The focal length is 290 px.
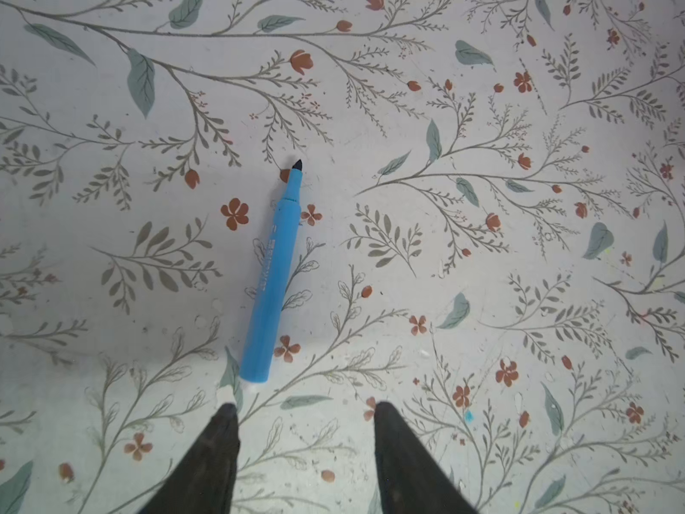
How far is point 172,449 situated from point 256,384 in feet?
0.166

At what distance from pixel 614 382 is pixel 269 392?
0.239 meters

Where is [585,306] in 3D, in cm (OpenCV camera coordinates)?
(17.0, 3.2, 22.7)

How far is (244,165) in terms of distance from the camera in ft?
0.549

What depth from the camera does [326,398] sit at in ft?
0.545

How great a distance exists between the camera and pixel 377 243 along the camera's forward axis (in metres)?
0.186

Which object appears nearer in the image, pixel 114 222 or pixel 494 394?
pixel 114 222

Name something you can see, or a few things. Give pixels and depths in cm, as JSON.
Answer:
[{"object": "floral table cover", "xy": [55, 312], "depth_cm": 13.1}, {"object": "blue pen", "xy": [269, 275], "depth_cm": 15.3}]

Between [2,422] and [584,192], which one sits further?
[584,192]

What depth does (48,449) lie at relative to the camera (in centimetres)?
12.4

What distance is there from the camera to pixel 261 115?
17.4 centimetres

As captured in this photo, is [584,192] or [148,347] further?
[584,192]

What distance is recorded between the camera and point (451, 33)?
0.732 ft

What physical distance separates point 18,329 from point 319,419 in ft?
0.529

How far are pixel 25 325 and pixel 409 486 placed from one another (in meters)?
0.185

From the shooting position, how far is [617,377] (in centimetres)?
22.7

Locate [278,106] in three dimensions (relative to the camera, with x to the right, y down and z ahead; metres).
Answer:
(-0.041, -0.089, 0.178)

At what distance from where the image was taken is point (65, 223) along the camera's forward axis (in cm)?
13.6
